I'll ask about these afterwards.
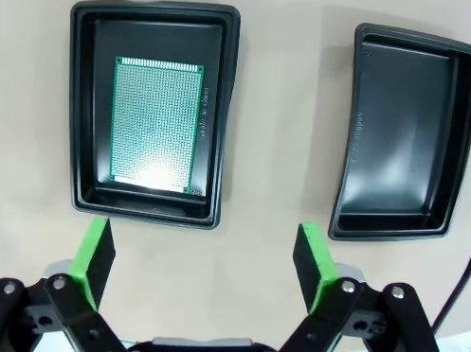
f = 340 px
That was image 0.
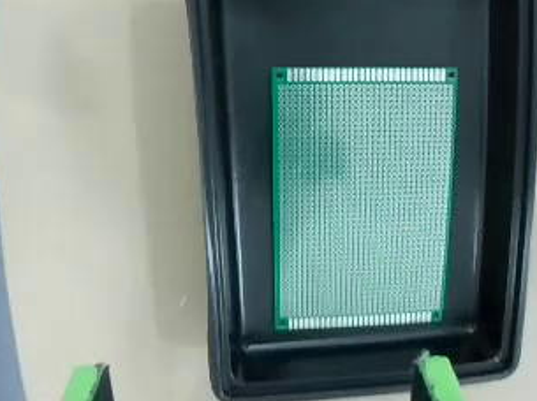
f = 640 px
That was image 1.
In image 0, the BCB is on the left.
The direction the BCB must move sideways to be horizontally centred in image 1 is left.
